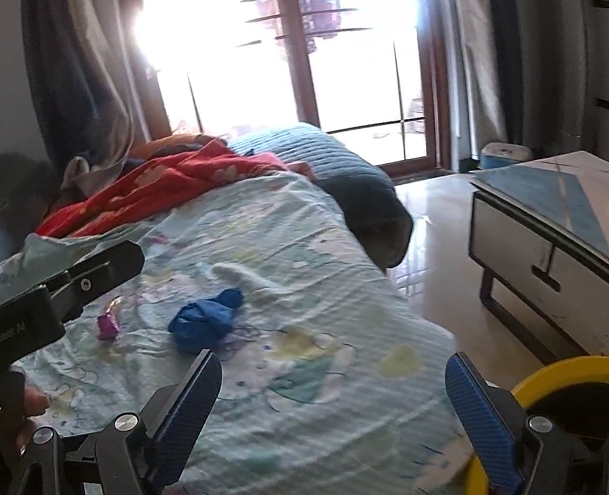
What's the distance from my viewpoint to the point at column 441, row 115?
182.5 centimetres
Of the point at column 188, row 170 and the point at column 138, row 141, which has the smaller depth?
the point at column 188, row 170
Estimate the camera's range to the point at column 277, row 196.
52.9 centimetres
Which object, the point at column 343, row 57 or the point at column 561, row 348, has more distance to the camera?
the point at column 343, row 57
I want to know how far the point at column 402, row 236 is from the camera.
89.8 centimetres
